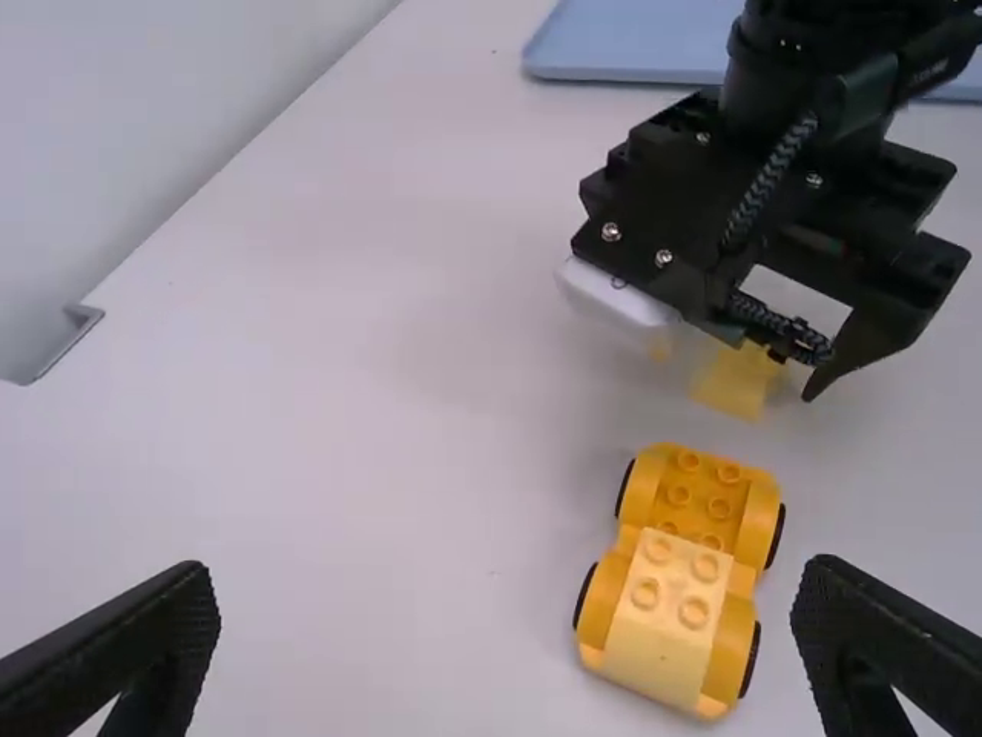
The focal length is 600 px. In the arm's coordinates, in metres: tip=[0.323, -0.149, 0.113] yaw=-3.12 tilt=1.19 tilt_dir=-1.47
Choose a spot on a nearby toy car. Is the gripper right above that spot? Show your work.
Nearby toy car: at (674, 590)
Going straight down, the gripper lands: below the picture
Offset right in the picture ≈ 0.034 m
Offset up in the picture ≈ 0.040 m
Picture right, in the arm's axes = (cos(yaw), sin(yaw)) = (cos(-3.12), sin(-3.12)) = (-1.000, -0.022)
Picture up, in the arm's axes = (-sin(yaw), cos(yaw)) = (0.022, -1.000)
Move = offset right × picture right + offset up × picture up = 0.034 × (-1.000, -0.022) + 0.040 × (0.022, -1.000) = (-0.033, -0.041) m
Target = tip + move = (0.323, -0.149) + (-0.033, -0.041) = (0.290, -0.190) m
Distance to move = √((-0.033)² + (-0.041)²) = 0.053 m
Lined up (within 0.02 m)? 0.053 ≥ 0.02, so no
